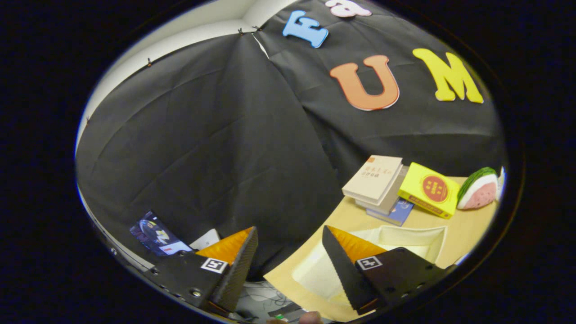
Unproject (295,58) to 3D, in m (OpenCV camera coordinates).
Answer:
(0.021, -0.792, 0.686)

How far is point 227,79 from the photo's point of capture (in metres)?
0.611

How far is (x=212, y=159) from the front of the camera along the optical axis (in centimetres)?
66.5

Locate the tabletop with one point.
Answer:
(468, 225)

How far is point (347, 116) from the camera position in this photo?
75.3 centimetres

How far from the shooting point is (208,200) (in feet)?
2.261

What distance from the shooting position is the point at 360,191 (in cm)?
51.4

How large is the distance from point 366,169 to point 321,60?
29.18 inches

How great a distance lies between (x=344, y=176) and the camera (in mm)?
1047

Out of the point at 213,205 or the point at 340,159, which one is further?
the point at 340,159

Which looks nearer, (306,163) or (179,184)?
(179,184)

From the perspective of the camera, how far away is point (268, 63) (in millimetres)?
721

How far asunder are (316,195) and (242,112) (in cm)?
78.2

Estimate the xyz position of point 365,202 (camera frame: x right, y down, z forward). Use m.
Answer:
(0.291, 0.172, 0.505)

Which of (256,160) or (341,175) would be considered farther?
(341,175)

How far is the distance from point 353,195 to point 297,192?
17.89 inches

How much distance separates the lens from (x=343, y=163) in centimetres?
98.4

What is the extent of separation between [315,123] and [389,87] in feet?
1.850

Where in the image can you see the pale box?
(405,240)
